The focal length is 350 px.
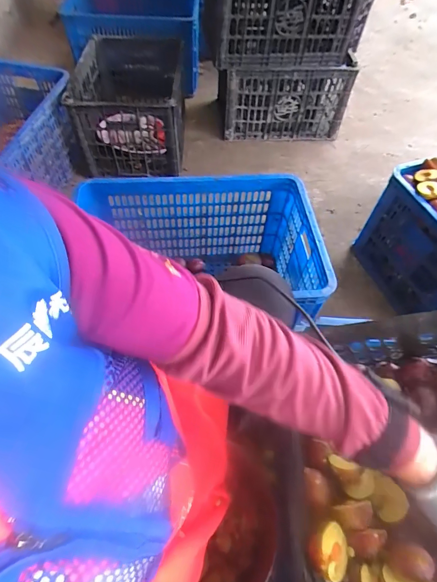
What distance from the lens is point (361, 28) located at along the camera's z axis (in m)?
1.05

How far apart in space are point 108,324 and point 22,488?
110mm

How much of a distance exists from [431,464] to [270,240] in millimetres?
782

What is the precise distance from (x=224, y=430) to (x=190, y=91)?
4.517 feet

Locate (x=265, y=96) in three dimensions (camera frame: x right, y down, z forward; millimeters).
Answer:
(172, -713, 1296)

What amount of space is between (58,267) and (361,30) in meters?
1.27

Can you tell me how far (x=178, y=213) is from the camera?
0.92m

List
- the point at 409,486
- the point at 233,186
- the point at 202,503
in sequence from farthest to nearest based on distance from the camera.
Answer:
the point at 233,186 → the point at 202,503 → the point at 409,486

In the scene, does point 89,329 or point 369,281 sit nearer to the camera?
point 89,329

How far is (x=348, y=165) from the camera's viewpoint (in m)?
1.38

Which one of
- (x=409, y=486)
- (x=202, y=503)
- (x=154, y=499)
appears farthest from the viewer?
(x=202, y=503)

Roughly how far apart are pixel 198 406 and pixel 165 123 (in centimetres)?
94.1

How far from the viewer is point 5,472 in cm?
18.4

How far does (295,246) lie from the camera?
0.91 m

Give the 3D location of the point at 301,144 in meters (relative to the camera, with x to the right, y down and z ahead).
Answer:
(0.338, -0.602, 1.449)

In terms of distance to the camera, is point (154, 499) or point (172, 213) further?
point (172, 213)

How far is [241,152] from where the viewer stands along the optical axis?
55.45 inches

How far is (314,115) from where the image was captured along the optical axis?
52.31 inches

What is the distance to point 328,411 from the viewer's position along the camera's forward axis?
332 millimetres

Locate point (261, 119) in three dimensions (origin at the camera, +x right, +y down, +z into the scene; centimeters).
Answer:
(16.7, -66.6, 137.7)

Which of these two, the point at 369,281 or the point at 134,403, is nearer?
the point at 134,403

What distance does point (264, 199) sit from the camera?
0.91m

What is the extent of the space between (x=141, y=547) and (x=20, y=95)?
4.369 ft
